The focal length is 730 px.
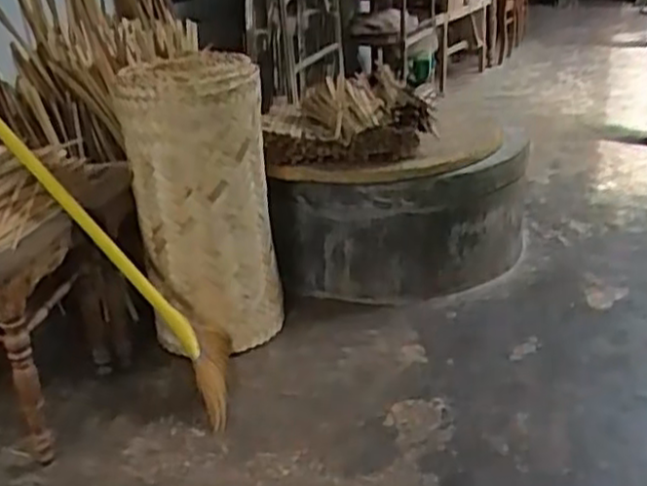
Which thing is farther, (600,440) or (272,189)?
(272,189)

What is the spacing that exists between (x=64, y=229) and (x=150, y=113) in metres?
0.322

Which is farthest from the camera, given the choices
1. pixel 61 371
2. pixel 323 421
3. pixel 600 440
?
pixel 61 371

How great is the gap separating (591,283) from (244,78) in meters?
1.211

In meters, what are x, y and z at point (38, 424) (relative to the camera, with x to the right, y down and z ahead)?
(-0.593, 0.377, 1.551)

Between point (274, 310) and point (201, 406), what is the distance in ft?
1.191

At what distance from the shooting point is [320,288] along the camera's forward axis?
2.162 meters

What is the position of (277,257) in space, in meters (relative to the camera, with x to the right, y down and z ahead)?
(-0.135, 0.042, 2.149)

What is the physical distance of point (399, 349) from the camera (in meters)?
1.925

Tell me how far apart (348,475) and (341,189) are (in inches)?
31.99

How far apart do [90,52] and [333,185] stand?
0.825 meters

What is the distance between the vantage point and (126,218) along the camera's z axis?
6.032 feet

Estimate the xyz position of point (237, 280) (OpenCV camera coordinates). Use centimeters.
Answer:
(-21.5, 9.4, 183.3)

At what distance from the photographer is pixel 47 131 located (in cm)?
204.4

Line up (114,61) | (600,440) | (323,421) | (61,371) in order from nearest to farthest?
(600,440) < (323,421) < (61,371) < (114,61)

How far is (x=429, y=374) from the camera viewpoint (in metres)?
1.765

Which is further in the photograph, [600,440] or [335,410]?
[335,410]

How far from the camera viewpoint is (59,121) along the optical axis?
2.082 m

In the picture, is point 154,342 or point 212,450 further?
point 154,342

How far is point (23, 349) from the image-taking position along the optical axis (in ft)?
4.808

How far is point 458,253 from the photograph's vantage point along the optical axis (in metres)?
2.091

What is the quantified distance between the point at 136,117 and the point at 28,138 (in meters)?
0.518

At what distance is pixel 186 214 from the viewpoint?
172.1cm
